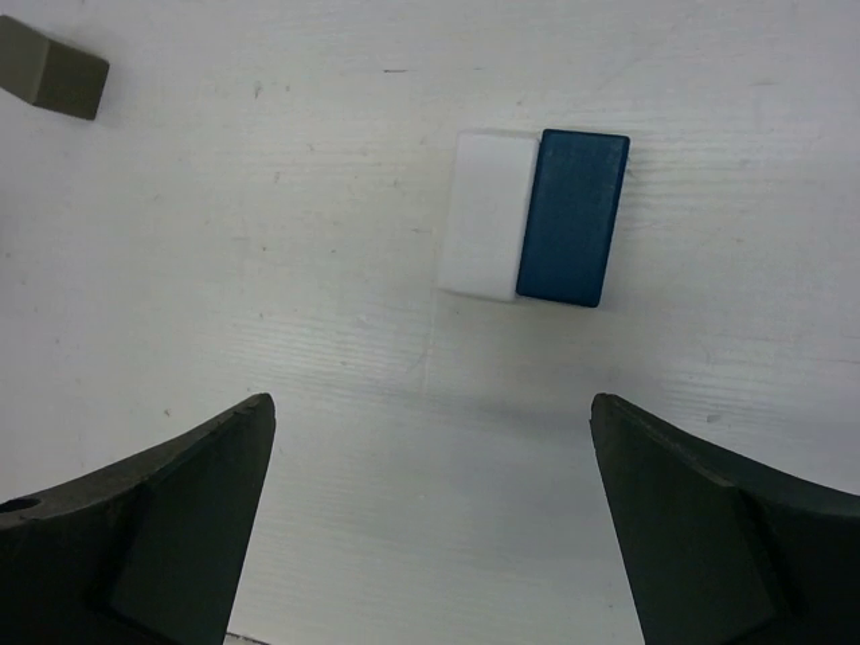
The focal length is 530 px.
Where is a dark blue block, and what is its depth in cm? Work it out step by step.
Location: (581, 164)
Endpoints: (556, 300), (586, 133)
Apparent size = sqrt((586 - 556)^2 + (300 - 133)^2) = 170 px
Actual size ≈ 5.7 cm
Depth = focal length * actual size / apparent size = 530 * 5.7 / 170 = 17.8 cm
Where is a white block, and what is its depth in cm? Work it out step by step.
Location: (493, 167)
Endpoints: (475, 296), (499, 131)
Apparent size = sqrt((499 - 475)^2 + (296 - 131)^2) = 167 px
Actual size ≈ 5.9 cm
Depth = focal length * actual size / apparent size = 530 * 5.9 / 167 = 18.7 cm
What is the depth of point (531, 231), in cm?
18.6
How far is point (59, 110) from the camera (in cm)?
23.2
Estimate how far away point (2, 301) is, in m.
0.28
